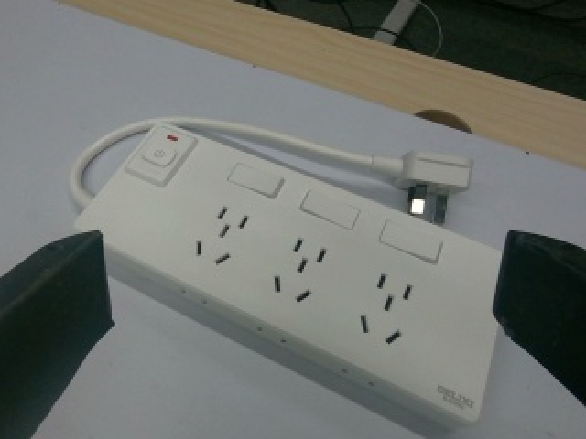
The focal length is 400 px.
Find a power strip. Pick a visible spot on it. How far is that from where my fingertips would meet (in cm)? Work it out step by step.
Where the fingertips would meet: pixel (294, 242), depth: about 11.2 cm
Power strip: pixel (288, 275), depth: about 19.4 cm
Forward = object depth - fingertip depth = 19.4 - 11.2 = 8.2 cm
Right of the fingertips: about 0.3 cm
Down from the fingertips: about 2.1 cm
Straight-line distance = sqrt(forward^2 + right^2 + down^2) = sqrt(8.2^2 + 0.3^2 + 2.1^2) = 8.5 cm
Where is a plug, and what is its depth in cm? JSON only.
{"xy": [427, 174], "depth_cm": 21.2}
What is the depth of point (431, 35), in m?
1.24
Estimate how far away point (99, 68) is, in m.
0.31
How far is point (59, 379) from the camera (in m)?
0.07
